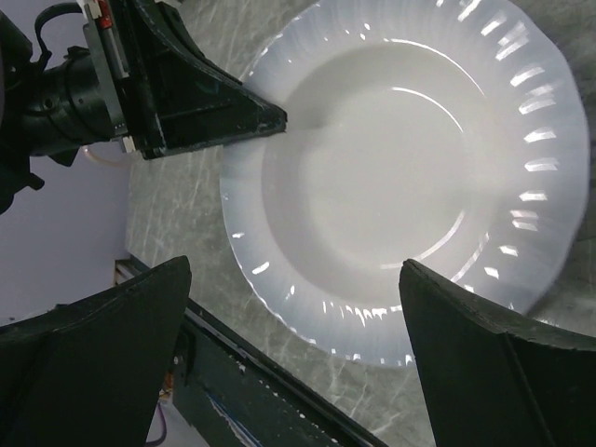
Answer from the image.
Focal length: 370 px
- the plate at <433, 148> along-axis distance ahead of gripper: 8cm
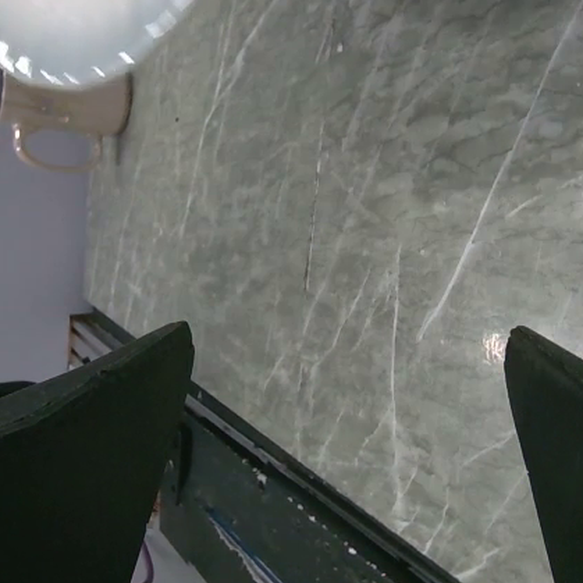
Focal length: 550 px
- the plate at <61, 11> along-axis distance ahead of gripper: 10cm
